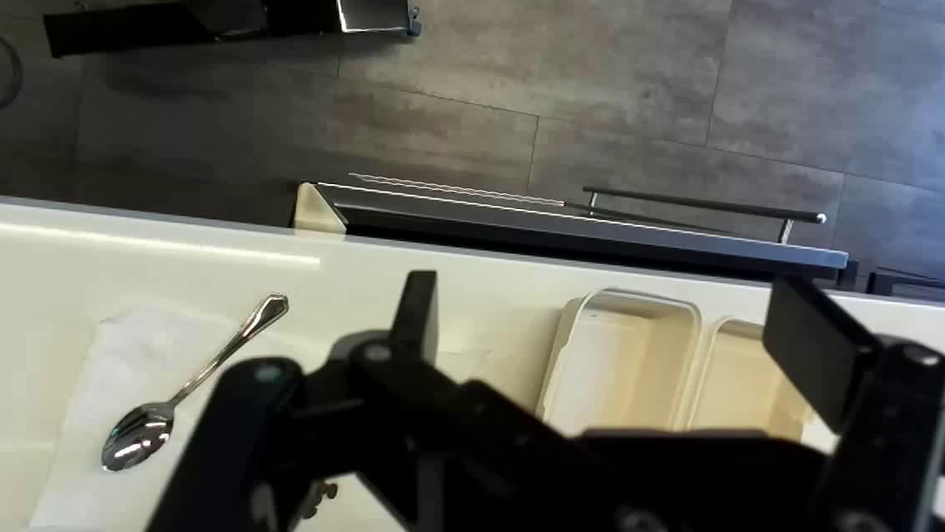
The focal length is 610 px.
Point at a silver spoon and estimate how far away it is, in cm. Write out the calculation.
Position in the image: (140, 432)
Edge pixels: (105, 468), (279, 294)
Span in pixels = √((279 − 105)² + (468 − 294)²) = 246 px
Physical span ≈ 18.0 cm
Distance = focal length × physical span ÷ span in pixels = 610 × 18.0 ÷ 246 = 44.6 cm
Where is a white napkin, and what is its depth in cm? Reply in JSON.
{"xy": [155, 342], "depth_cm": 46.1}
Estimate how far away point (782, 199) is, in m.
1.617
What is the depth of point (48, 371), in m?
0.444
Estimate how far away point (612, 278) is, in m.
0.532
